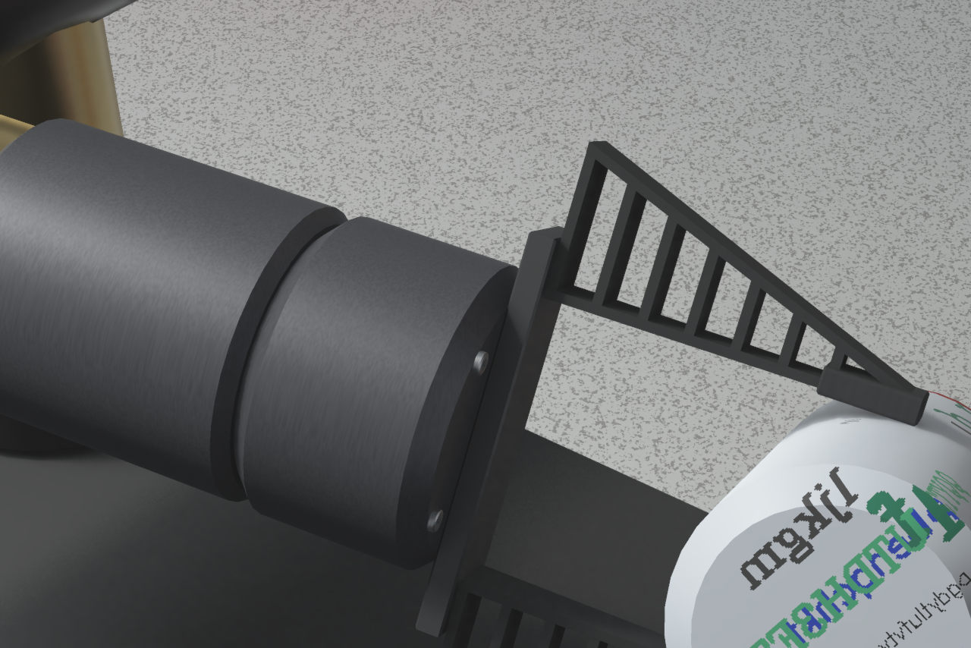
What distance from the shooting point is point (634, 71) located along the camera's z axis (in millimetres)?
1920

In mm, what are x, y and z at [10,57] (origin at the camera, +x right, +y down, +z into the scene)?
(-128, -72, 532)

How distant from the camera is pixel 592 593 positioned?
22.01 inches

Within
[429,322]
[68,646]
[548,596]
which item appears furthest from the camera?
[68,646]

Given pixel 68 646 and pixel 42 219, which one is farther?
pixel 68 646

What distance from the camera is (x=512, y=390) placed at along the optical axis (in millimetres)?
406

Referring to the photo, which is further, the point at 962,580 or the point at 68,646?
the point at 68,646

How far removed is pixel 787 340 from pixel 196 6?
170.1cm

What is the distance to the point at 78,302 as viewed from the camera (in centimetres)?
40.8

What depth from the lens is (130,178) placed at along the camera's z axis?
16.52 inches

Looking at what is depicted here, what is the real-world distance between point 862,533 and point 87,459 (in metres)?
0.327

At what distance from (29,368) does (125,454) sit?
2.8cm

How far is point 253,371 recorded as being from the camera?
0.399 metres

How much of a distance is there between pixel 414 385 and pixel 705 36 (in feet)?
5.311

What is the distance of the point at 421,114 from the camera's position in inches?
73.77

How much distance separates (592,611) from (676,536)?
0.158 meters

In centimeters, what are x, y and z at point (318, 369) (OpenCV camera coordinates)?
(-3.3, 0.9, 39.4)

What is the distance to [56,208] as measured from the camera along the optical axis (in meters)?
0.414

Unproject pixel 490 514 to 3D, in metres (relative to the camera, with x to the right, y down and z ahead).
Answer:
(0.001, 0.041, 0.423)

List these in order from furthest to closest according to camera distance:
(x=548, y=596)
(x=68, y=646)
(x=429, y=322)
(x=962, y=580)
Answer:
(x=68, y=646) → (x=548, y=596) → (x=429, y=322) → (x=962, y=580)

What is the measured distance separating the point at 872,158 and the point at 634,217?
4.741ft

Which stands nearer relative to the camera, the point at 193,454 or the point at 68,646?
the point at 193,454

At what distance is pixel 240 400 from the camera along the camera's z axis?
0.403 meters
